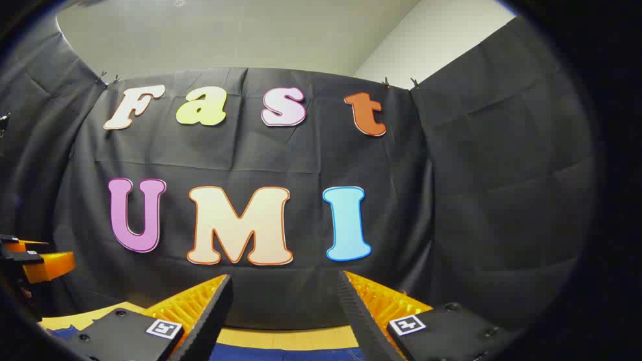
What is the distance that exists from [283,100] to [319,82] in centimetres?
19.7

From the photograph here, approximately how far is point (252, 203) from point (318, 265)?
292mm

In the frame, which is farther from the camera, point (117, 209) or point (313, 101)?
point (313, 101)

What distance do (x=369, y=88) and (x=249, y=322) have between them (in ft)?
3.723

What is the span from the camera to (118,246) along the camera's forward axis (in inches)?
15.11

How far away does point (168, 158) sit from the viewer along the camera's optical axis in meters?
0.532

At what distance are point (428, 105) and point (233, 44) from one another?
5.203 ft

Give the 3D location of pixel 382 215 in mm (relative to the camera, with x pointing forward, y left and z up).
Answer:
(686, -216, -135)

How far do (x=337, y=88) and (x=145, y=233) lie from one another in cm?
93.2

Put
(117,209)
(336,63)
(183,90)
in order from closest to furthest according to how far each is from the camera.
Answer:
(117,209)
(183,90)
(336,63)

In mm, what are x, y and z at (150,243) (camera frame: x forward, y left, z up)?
(429, 490, -215)

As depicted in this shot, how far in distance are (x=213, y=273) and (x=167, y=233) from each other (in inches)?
7.42

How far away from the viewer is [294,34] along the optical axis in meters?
1.268

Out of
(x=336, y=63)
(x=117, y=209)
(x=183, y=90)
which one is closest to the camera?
(x=117, y=209)

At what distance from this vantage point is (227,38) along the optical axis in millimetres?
1195

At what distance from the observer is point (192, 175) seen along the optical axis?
54.0cm

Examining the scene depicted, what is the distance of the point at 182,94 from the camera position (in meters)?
0.618

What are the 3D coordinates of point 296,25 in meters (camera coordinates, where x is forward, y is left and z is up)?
(1.186, 0.120, 1.379)

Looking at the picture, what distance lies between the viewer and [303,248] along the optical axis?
578mm

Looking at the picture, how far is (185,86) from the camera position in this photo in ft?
2.079

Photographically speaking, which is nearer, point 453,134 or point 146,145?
point 146,145

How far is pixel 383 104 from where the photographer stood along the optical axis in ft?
2.735

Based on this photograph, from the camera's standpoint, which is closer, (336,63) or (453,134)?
(453,134)
